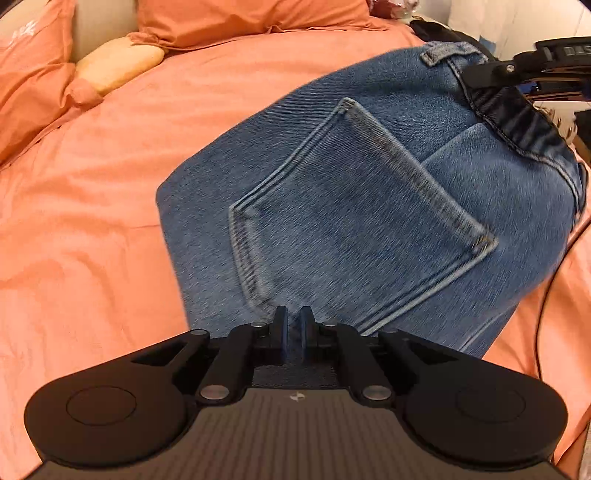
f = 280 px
- From the camera, how far is the folded blue denim pants at (x=351, y=206)? Give it in m.
= 0.140
- farther from camera: point (x=320, y=106) than point (x=398, y=354)? (Y/N)
= Y.
- Looking at this photo, what's the depth of point (x=79, y=330)? Give it in m.
= 0.179
- what depth is point (x=198, y=193) at
Give it in m.
= 0.164
- Camera-to-point (x=229, y=161) range? Give it in m.
= 0.158
- Camera-to-point (x=101, y=207) range? Give it in m.
= 0.241
